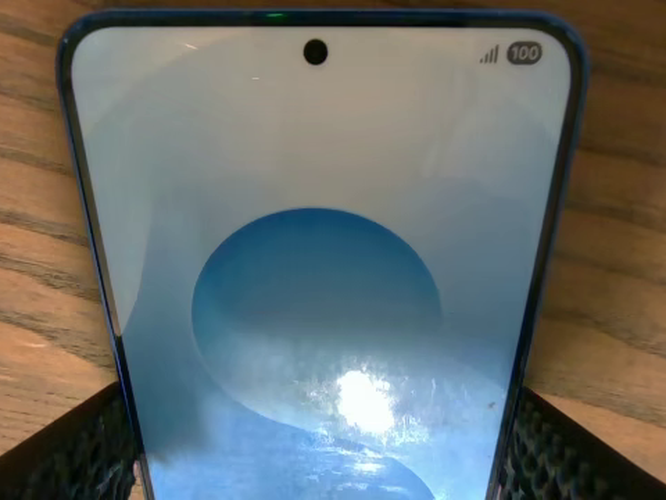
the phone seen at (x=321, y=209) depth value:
0.070 m
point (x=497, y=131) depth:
0.065 m
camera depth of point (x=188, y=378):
0.083 m
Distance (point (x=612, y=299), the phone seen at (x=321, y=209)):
0.061 m
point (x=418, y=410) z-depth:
0.085 m
